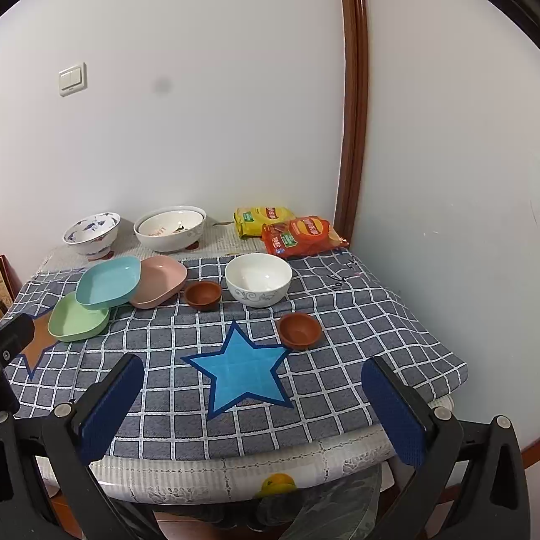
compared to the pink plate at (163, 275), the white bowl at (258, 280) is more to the right in this shot.
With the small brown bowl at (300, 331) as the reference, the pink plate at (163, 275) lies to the left in the picture.
